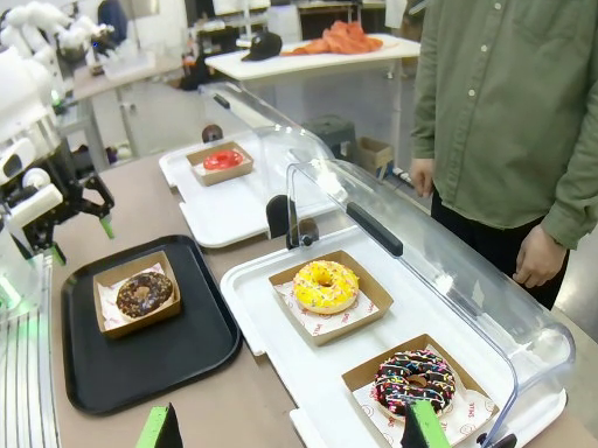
Approaching the yellow donut at (326,287) to sweep it apart from the red-glazed donut at (226,159): come at it from the left or right, in camera terms? Left
For which would a laser rangefinder at the camera measure a shorter light flight time: the yellow donut at (326,287) or the red-glazed donut at (226,159)? The yellow donut
In standard image pixel coordinates, would the check x(the yellow donut at (326,287)) < x(the red-glazed donut at (226,159)) pass? No
Someone says the yellow donut at (326,287) is farther from the camera than the red-glazed donut at (226,159). Are they right? No
